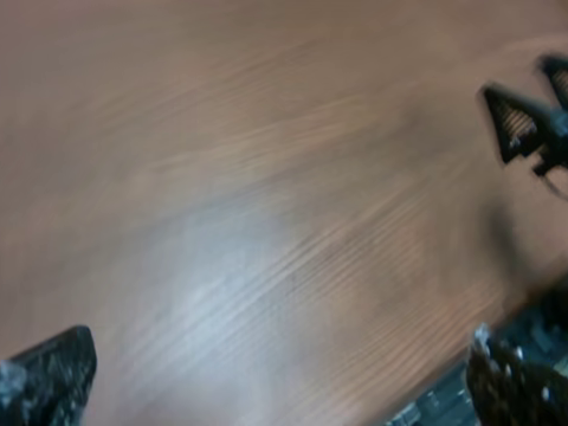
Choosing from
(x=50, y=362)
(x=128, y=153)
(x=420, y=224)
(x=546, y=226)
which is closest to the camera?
(x=50, y=362)

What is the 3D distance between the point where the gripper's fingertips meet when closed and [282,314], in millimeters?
341

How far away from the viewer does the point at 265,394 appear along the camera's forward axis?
0.389m

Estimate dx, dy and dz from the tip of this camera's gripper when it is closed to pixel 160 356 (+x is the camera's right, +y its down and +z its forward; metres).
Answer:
(-0.123, 0.110, 0.288)

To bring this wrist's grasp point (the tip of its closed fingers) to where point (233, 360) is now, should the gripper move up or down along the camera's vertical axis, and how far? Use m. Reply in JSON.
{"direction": "down", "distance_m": 0.118}

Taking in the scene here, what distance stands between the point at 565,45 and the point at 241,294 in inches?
32.94

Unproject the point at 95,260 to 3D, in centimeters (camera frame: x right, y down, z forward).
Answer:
(-20.2, 5.1, 40.9)

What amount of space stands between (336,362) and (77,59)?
511mm

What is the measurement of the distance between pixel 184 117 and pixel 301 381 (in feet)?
1.171

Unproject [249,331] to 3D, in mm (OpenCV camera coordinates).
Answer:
(-37, 128, 412)

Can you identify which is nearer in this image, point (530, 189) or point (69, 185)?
point (69, 185)

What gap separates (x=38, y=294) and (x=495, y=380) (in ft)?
1.387

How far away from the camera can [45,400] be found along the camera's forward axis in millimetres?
78

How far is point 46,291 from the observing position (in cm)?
38.6

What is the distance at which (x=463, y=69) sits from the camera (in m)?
0.677

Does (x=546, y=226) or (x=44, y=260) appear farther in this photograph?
(x=546, y=226)

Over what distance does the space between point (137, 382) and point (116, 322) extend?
0.063 m

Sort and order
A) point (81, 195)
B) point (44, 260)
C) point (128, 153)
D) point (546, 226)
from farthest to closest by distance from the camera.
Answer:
point (546, 226) → point (128, 153) → point (81, 195) → point (44, 260)

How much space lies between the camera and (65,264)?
40.2 cm

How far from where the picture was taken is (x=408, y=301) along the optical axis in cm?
46.5

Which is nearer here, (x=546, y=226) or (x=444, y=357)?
(x=444, y=357)

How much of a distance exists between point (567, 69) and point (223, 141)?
1.316 ft

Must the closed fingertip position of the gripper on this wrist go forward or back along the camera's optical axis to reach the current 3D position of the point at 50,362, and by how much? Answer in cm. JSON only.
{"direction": "back", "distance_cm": 1.8}

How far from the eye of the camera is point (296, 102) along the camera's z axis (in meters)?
0.564

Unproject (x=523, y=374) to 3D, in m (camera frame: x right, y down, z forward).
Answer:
(0.047, 0.031, 0.074)

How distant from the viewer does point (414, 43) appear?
681mm

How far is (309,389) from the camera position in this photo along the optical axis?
1.310 feet
